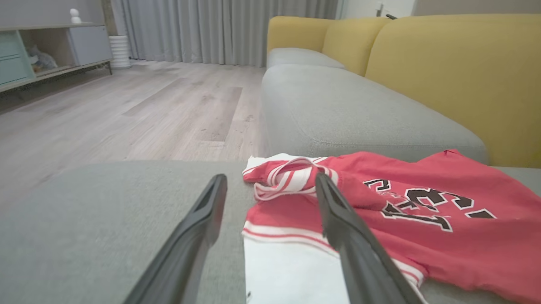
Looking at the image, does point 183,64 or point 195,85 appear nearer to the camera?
point 195,85

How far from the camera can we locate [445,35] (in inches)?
33.41

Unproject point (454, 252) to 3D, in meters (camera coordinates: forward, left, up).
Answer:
(0.195, -0.170, -0.093)

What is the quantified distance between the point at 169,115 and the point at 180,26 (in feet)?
7.78

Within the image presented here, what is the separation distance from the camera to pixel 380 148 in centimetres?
53.3

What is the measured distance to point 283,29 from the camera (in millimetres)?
2538

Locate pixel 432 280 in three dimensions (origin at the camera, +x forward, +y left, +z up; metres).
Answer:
(0.178, -0.138, -0.109)

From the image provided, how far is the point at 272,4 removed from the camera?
3107mm

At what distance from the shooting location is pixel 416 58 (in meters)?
1.00

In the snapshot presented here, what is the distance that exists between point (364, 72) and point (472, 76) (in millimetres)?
881

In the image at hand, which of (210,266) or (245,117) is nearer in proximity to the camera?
(210,266)

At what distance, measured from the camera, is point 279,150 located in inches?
27.26

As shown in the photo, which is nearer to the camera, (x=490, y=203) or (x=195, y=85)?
(x=490, y=203)

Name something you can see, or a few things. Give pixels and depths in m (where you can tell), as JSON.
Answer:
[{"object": "garment", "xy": [387, 217], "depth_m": 0.207}, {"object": "low cabinet", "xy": [25, 53]}]

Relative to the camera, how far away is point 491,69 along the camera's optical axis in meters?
0.64

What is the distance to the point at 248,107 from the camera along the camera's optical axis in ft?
5.70

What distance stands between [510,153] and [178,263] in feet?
2.79

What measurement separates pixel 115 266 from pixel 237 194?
5.49 inches
